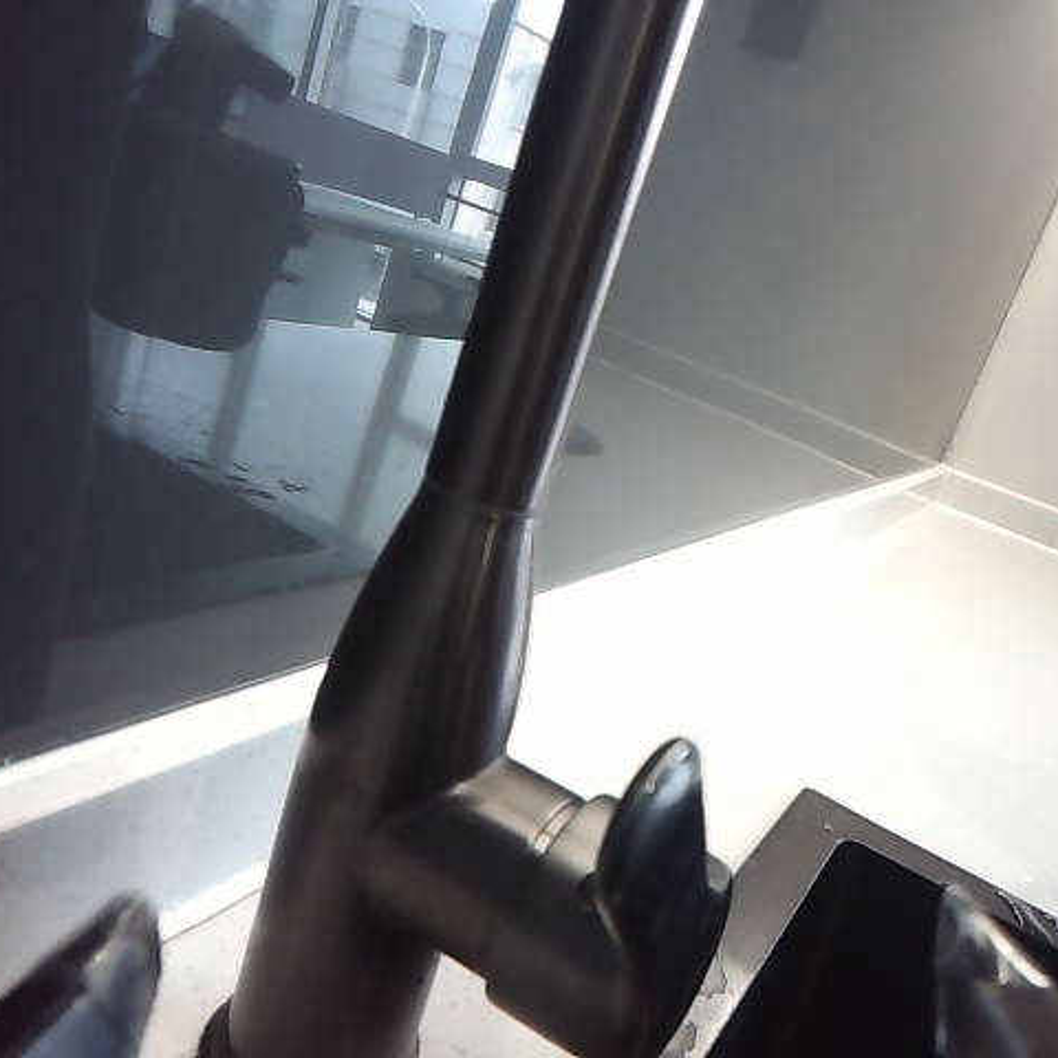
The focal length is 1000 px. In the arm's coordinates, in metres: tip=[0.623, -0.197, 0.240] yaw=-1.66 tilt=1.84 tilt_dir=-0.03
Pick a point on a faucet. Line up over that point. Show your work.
Faucet: at (424, 847)
Going straight down, the gripper lands: below the image
Gap right in the image ≈ -0.020 m
Gap up in the image ≈ 0.090 m
Image right, in the arm's axes = (cos(yaw), sin(yaw)) = (cos(-1.66), sin(-1.66)) = (-0.089, -0.996)
Image up, in the arm's axes = (-sin(yaw), cos(yaw)) = (0.996, -0.089)
Move = gap right × image right + gap up × image up = -0.020 × (-0.089, -0.996) + 0.090 × (0.996, -0.089) = (0.091, 0.012) m
New position = tip + move = (0.623, -0.197) + (0.091, 0.012) = (0.714, -0.185) m
Distance to move = √(0.091² + 0.012²) = 0.092 m
Lined up before moving (within 0.02 m)? 0.092 ≥ 0.02, so no
